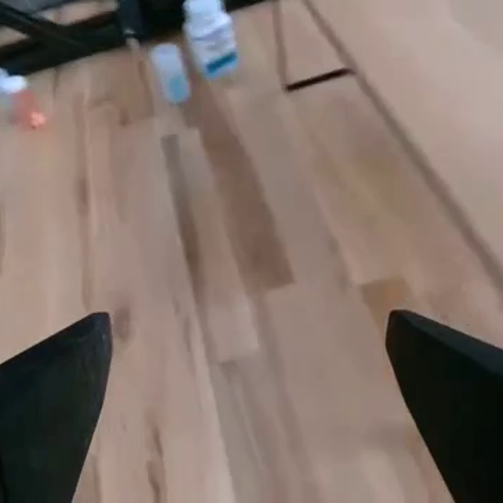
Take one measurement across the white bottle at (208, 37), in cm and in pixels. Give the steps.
Physical size ≈ 5.4 cm
Endpoints: (188, 41), (234, 33)
Size in the image = √((234 - 188)² + (41 - 33)²) = 47 px
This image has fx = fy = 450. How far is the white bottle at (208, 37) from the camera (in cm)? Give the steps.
Distance from the camera = focal length × physical size / size in the image = 450 × 5.4 / 47 = 51.7 cm
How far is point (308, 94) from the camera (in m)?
0.500
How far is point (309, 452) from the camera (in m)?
0.299
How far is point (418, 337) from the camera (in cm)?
9.2
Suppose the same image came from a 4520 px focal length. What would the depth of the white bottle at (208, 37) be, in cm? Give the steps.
Distance from the camera = focal length × physical size / size in the image = 4520 × 5.4 / 47 = 519.3 cm
